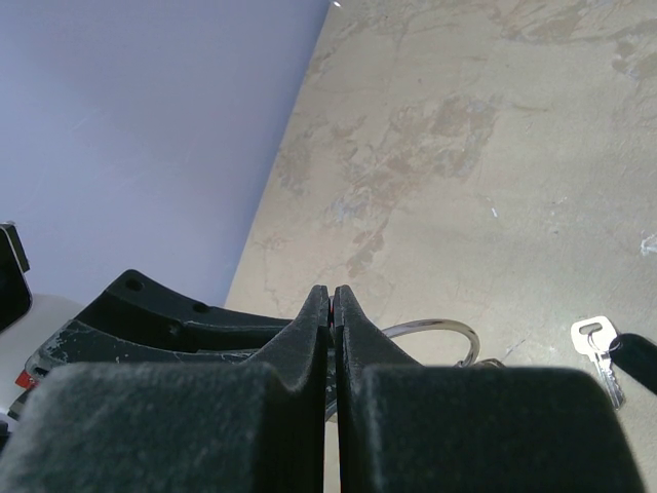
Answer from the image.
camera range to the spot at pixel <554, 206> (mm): 291
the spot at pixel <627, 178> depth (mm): 259
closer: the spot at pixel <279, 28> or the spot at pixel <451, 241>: spot at pixel <451, 241>
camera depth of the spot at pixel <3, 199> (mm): 505
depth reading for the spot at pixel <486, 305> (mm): 311
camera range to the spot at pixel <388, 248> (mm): 409
